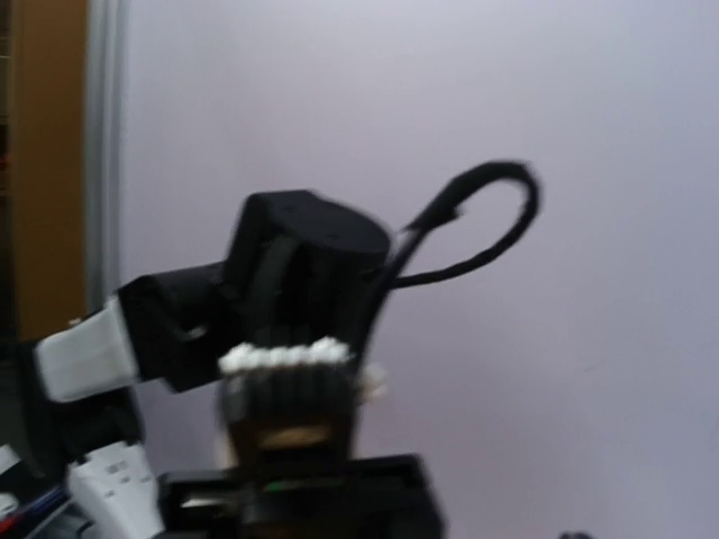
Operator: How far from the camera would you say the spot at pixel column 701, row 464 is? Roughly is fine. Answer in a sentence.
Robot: The z-distance from the camera to the spot at pixel column 701, row 464 is 473 mm.
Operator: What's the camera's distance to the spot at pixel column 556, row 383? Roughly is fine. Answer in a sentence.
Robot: The camera is separated from the spot at pixel column 556, row 383 by 497 mm.
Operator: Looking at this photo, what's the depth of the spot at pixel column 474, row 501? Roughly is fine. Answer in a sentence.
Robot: Seen from the camera, the spot at pixel column 474, row 501 lies at a depth of 543 mm.
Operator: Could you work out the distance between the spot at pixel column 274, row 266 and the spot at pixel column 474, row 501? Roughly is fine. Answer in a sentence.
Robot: The 3D distance between the spot at pixel column 274, row 266 and the spot at pixel column 474, row 501 comes to 436 mm.
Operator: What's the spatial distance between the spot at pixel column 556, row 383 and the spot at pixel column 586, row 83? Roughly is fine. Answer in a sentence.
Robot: Going straight from the spot at pixel column 556, row 383 to the spot at pixel column 586, row 83 covers 263 mm.
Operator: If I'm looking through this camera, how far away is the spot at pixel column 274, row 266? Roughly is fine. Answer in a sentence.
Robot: From where the picture was taken, the spot at pixel column 274, row 266 is about 206 mm away.
